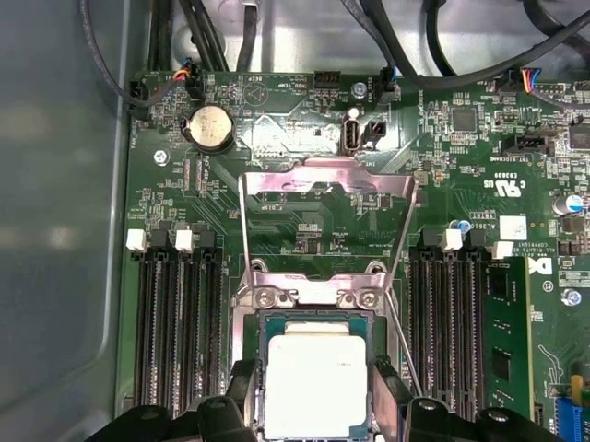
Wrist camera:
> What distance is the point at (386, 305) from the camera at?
Approximately 0.167 meters.
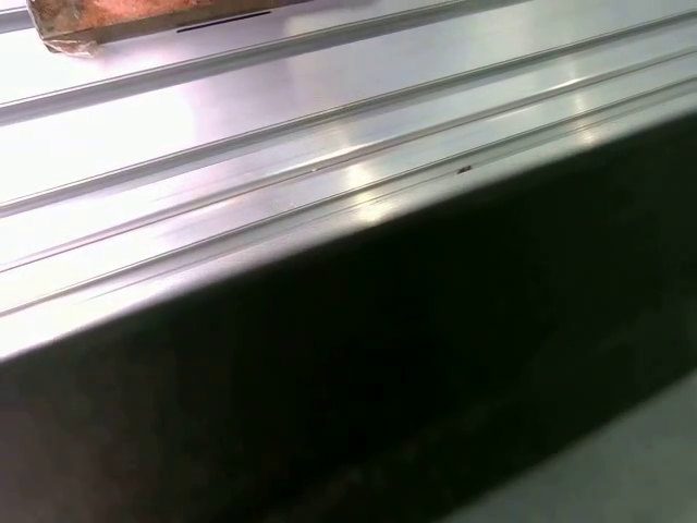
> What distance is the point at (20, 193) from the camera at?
Approximately 0.171 meters.
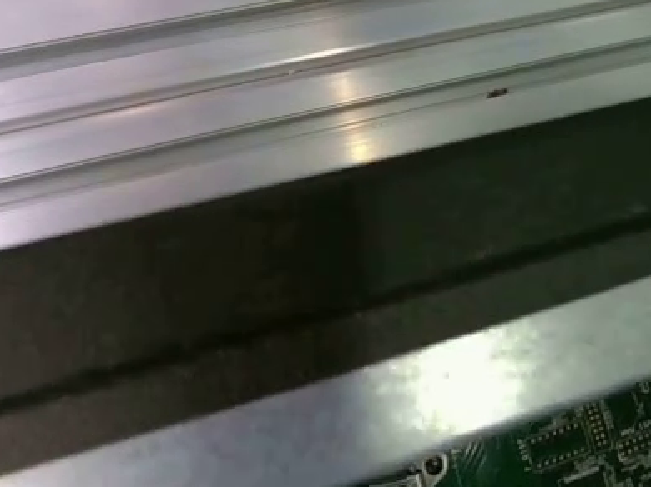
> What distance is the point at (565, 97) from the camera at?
Approximately 0.243 meters.
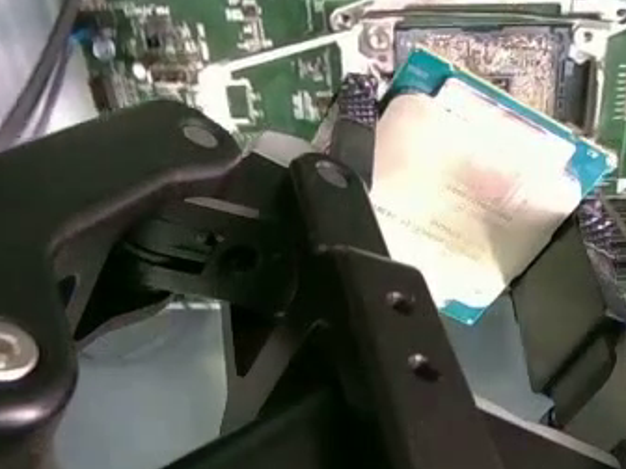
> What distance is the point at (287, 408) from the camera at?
Approximately 0.076 meters.
